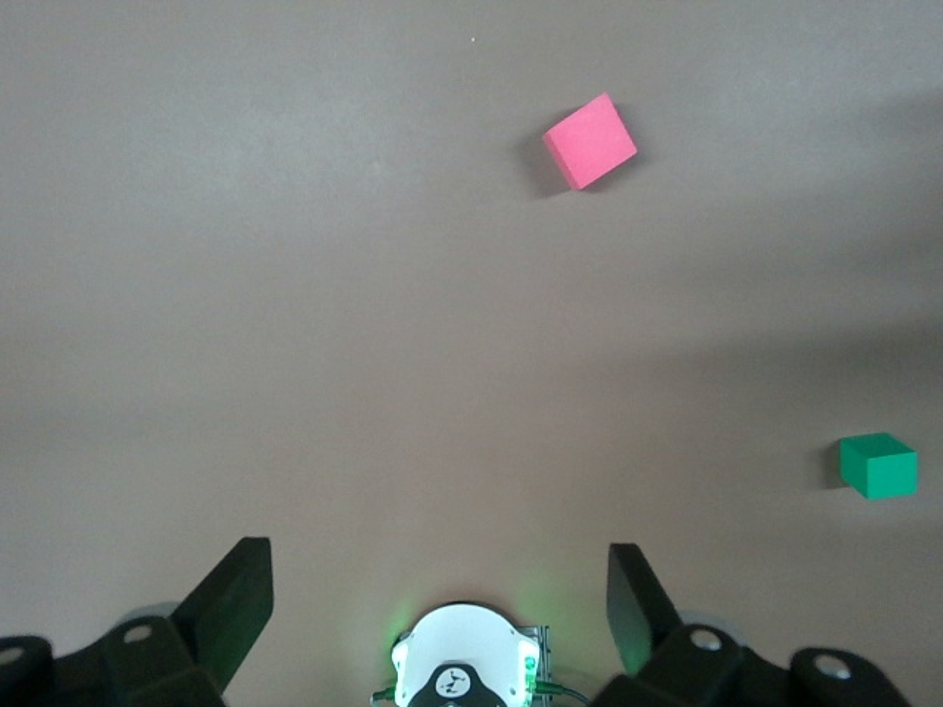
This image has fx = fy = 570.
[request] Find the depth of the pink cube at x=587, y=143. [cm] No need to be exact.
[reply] Approximately 50 centimeters.
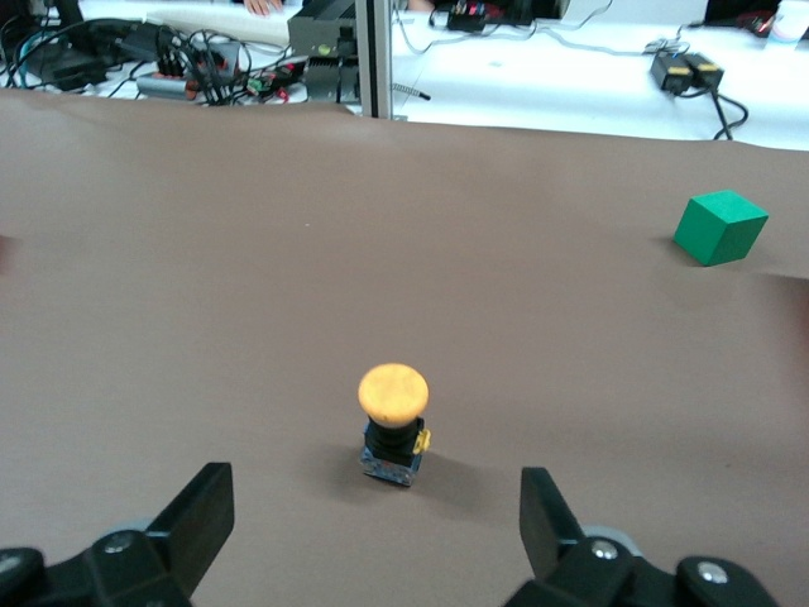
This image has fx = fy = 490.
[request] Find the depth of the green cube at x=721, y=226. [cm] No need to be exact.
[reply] Approximately 44 centimeters.
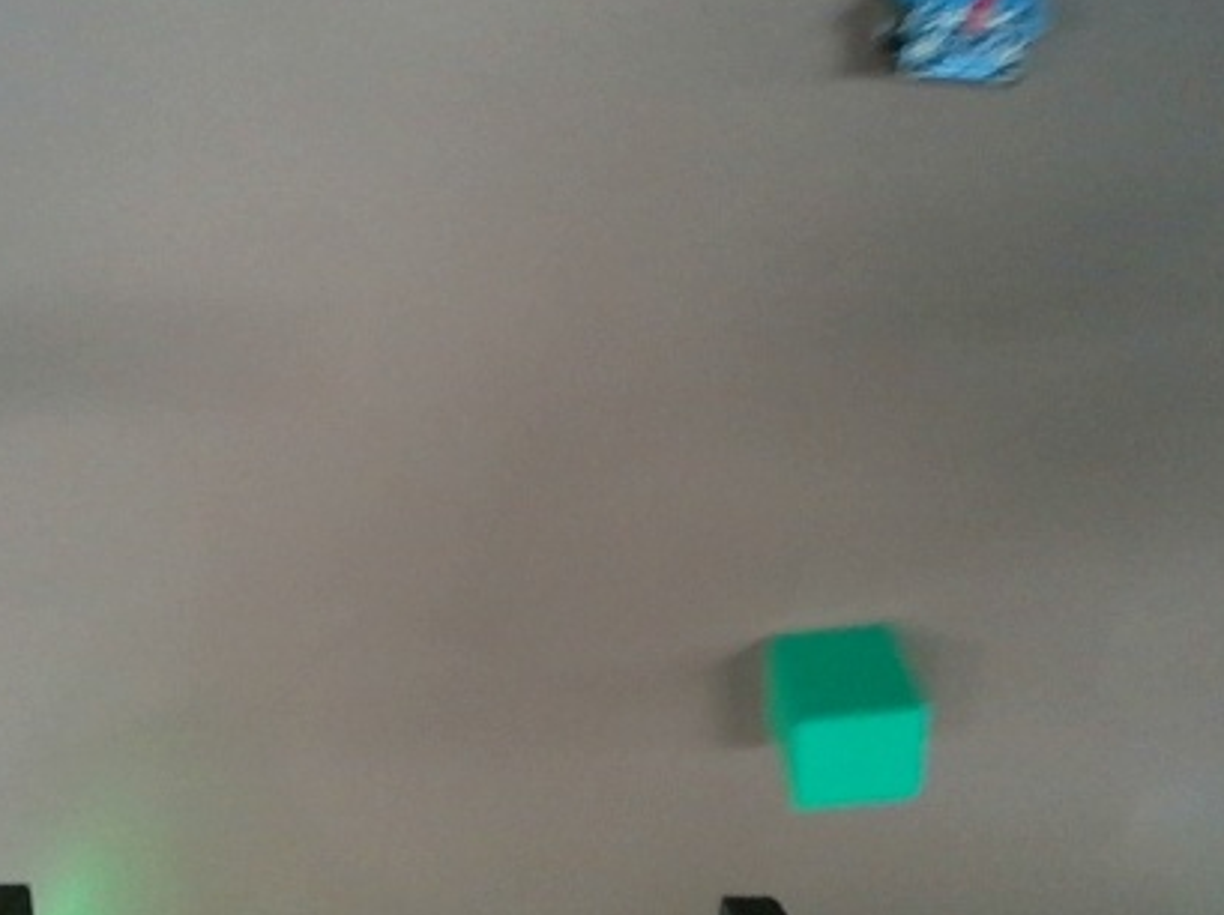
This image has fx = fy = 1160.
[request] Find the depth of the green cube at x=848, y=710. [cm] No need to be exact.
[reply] Approximately 43 centimeters.
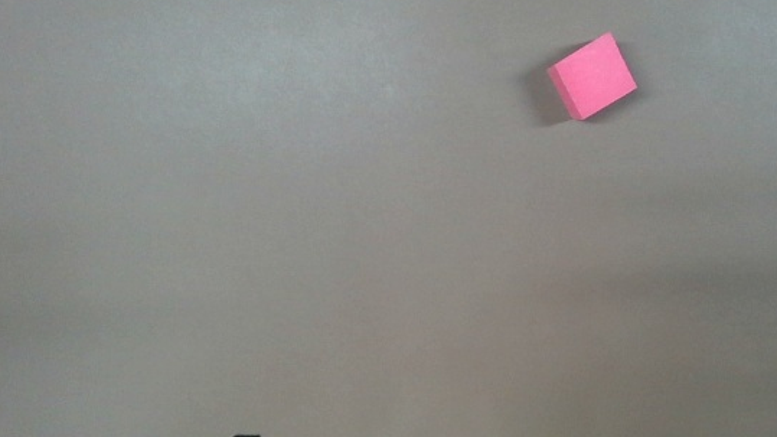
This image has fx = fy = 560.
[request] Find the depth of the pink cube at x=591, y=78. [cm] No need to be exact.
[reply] Approximately 53 centimeters.
